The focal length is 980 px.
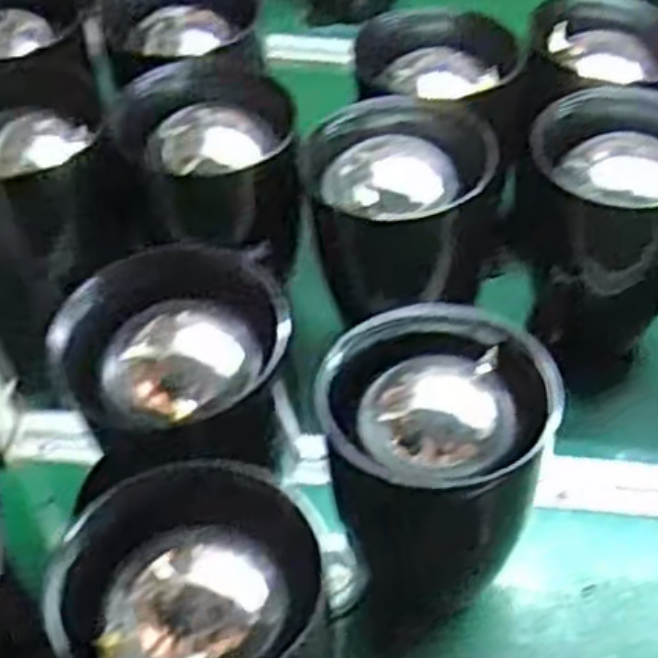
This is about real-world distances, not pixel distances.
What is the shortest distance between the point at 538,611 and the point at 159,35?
0.55 metres

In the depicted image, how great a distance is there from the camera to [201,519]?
19.75 inches

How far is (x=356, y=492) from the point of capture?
2.003 ft

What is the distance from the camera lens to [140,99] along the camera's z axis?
742 mm

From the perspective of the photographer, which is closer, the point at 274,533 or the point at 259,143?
the point at 274,533

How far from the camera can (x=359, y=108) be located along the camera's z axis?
71.3 centimetres

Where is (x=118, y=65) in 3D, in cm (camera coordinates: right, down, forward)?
(-16.8, -21.1, 85.3)

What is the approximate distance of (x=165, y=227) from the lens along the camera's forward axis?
29.88 inches

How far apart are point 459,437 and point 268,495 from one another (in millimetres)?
123

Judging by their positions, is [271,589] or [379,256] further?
[379,256]

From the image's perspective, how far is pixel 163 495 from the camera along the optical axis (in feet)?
1.66

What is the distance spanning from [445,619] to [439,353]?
0.18 metres

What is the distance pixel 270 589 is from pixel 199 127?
1.296 feet

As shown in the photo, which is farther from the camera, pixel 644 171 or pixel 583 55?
pixel 583 55

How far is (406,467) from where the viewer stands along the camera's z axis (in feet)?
1.77

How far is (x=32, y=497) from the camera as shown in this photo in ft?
2.45

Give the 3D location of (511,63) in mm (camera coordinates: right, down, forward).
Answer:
(141, -201, 768)

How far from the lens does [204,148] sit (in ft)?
2.45

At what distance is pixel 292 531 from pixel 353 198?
272mm

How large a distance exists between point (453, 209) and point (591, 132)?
0.12m

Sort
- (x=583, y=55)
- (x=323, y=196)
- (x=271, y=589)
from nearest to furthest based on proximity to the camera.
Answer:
1. (x=271, y=589)
2. (x=323, y=196)
3. (x=583, y=55)

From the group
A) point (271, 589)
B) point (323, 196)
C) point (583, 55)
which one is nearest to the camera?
point (271, 589)

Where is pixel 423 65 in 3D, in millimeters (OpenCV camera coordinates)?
(77, -207, 806)
